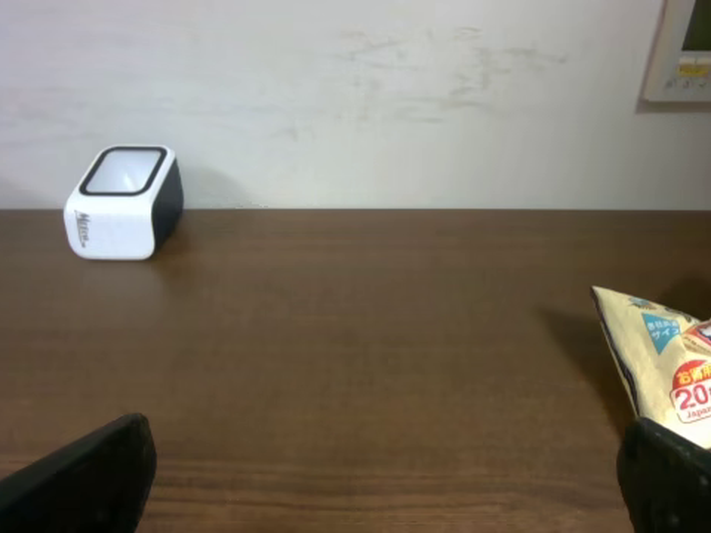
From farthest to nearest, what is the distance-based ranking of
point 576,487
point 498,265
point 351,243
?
1. point 351,243
2. point 498,265
3. point 576,487

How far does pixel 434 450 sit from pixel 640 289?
29.1 cm

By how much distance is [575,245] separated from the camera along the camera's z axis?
534 mm

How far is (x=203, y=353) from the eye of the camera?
1.267ft

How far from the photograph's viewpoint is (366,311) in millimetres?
429

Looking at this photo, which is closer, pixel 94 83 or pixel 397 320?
pixel 397 320

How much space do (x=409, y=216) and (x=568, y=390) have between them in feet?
1.051

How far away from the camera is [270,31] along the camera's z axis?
0.542 metres

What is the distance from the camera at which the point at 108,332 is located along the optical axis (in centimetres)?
41.3

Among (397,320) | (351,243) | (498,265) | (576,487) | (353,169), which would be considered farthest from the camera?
(353,169)

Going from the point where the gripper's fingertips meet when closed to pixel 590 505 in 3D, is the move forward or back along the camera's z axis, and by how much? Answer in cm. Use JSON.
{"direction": "forward", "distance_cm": 16.5}

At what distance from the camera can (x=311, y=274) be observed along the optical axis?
0.489 m

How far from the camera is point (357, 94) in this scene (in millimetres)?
570

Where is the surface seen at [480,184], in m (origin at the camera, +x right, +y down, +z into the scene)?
(0.164, -0.107, 0.617)

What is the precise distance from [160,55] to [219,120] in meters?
0.093

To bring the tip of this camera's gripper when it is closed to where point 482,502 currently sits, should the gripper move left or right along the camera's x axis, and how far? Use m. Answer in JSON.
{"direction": "right", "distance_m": 0.066}

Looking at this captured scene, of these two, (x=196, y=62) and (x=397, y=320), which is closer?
(x=397, y=320)

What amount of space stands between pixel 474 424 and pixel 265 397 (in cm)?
14.5

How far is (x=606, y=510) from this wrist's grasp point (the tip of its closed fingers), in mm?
233

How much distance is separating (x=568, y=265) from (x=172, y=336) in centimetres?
38.9

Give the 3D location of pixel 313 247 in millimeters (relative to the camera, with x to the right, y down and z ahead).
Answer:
(-45, -21, 538)

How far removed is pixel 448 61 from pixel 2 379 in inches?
20.46

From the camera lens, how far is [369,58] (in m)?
0.551

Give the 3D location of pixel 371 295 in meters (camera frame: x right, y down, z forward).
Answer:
(0.016, 0.027, 0.453)

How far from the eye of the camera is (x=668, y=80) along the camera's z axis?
1.735 ft

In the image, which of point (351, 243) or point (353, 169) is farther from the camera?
point (353, 169)

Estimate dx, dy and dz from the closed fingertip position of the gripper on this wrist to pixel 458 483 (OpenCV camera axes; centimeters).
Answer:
(5.5, 9.2, 18.1)
